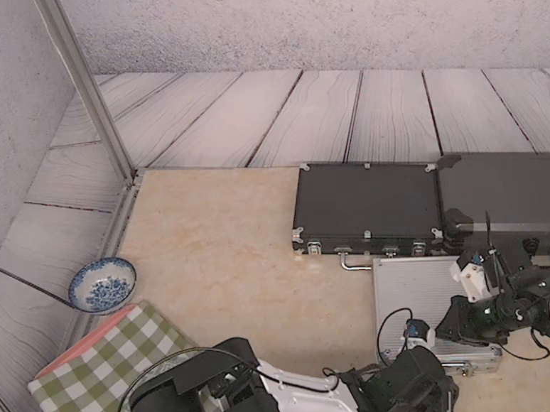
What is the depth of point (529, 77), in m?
1.094
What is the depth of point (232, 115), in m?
1.165
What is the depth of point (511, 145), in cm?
121.8
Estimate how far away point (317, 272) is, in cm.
105.1
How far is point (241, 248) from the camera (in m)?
1.094
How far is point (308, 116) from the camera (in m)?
1.159
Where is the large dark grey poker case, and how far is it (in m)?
(510, 198), 1.093 m
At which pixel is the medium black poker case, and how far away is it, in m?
(356, 212), 1.078 m
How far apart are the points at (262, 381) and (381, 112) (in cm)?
76.3
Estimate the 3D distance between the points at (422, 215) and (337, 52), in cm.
36.3
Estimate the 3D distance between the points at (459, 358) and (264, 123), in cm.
64.4
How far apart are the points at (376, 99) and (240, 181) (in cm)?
37.2
